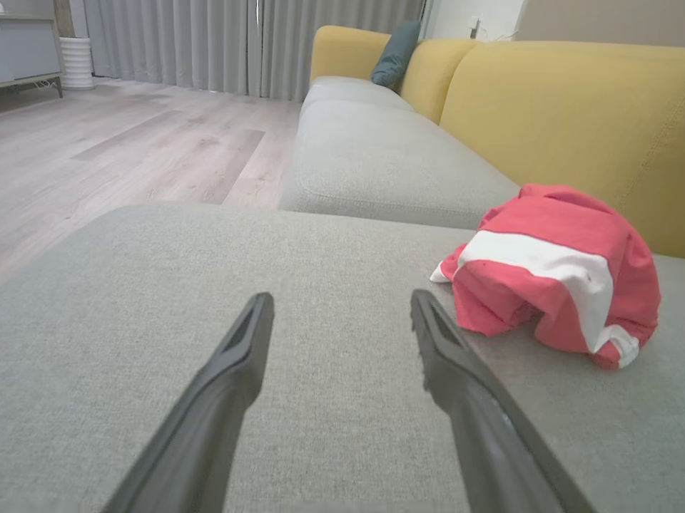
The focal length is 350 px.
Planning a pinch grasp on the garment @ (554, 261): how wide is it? 6 inches
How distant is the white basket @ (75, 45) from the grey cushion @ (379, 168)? 121 inches
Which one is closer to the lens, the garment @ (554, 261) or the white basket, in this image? The garment
